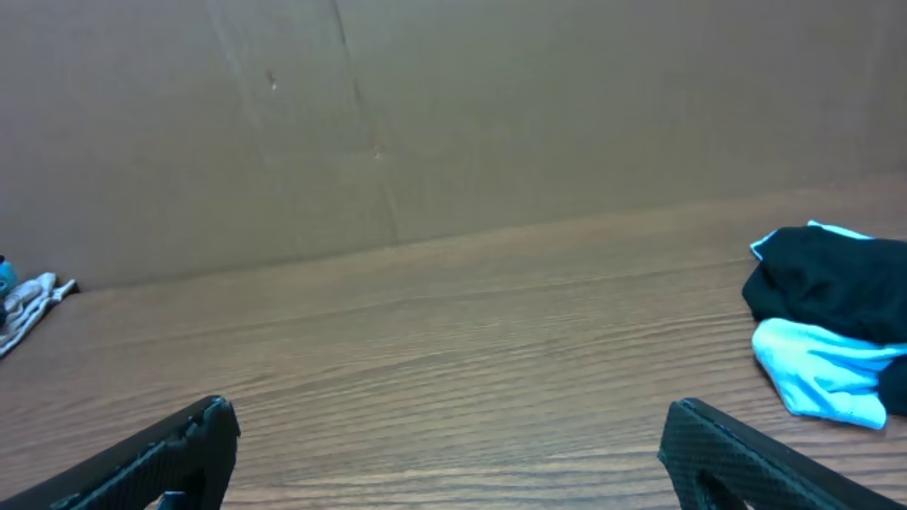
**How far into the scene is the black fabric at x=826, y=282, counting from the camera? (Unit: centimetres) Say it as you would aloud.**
thirty-three centimetres

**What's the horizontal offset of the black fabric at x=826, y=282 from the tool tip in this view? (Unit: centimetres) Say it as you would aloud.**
right by twenty-eight centimetres

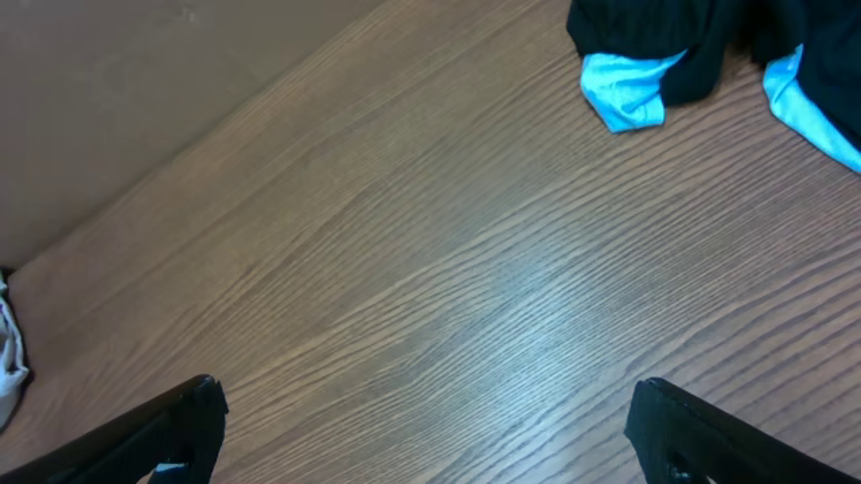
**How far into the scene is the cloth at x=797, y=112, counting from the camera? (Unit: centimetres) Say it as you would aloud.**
thirty-five centimetres

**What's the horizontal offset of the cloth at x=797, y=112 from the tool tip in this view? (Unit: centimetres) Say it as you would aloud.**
right by thirty centimetres

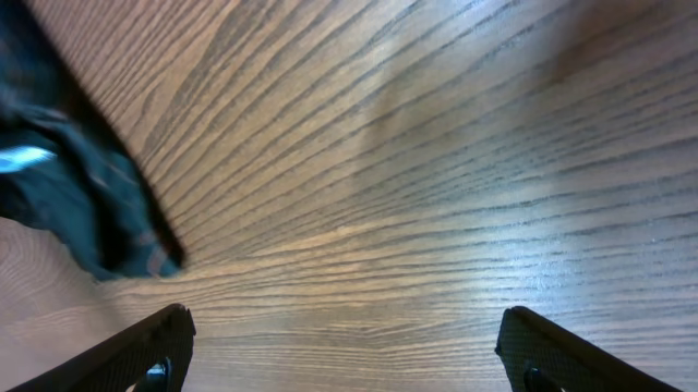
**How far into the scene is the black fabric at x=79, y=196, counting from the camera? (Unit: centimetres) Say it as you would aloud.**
twenty-nine centimetres

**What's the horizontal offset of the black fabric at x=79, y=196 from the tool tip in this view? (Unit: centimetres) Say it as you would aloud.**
left by twenty-two centimetres

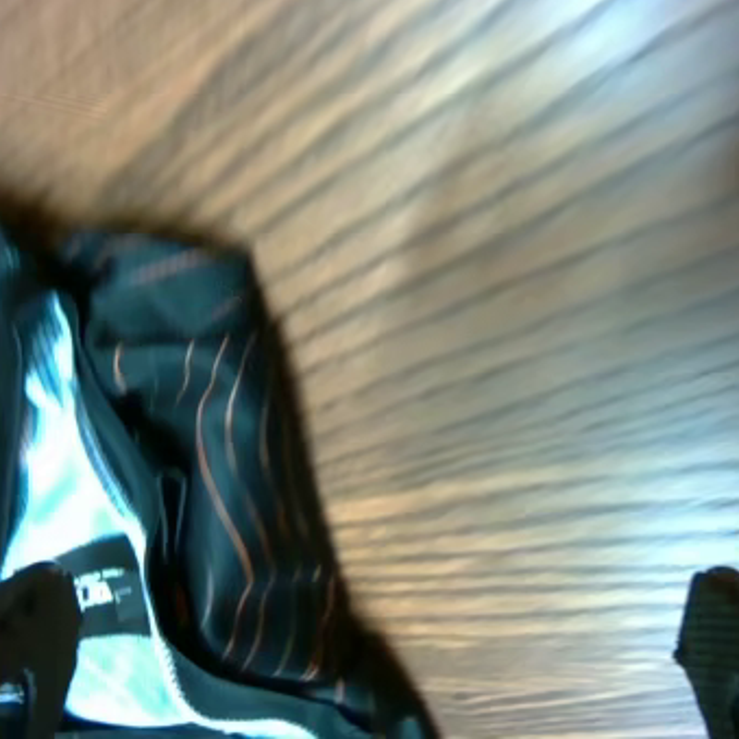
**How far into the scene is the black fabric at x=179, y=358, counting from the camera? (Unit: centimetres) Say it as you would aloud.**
eighteen centimetres

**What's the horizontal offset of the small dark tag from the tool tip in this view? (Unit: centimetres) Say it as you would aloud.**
left by eight centimetres

